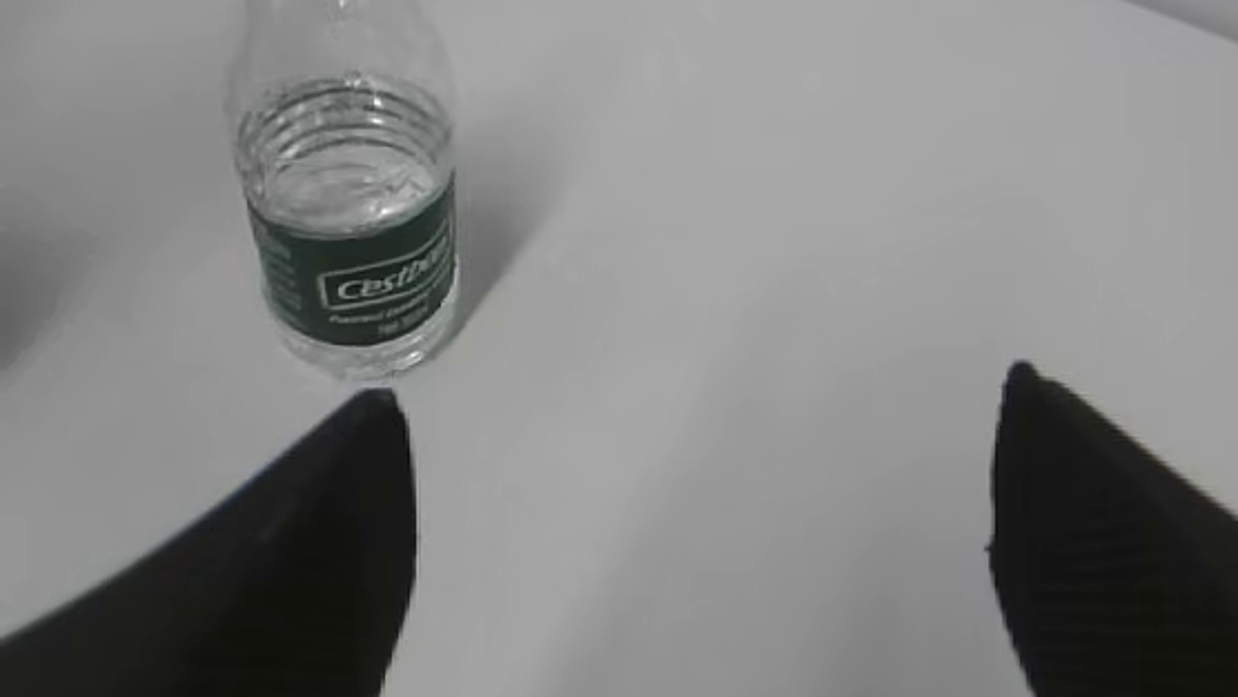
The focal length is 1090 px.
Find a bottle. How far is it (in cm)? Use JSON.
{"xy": [339, 81], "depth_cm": 26.4}
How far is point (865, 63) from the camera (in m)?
0.492
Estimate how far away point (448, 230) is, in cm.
32.0
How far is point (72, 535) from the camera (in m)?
0.301
